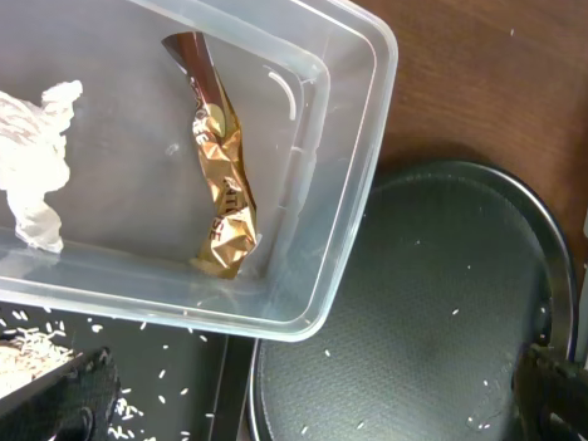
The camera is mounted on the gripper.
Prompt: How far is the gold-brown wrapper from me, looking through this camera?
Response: 28 cm or so.

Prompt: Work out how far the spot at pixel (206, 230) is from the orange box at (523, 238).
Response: The camera can't see the orange box from here.

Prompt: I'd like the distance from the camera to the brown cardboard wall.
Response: I don't see any brown cardboard wall in this image.

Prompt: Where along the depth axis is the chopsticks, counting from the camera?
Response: No chopsticks in view, so I can't say.

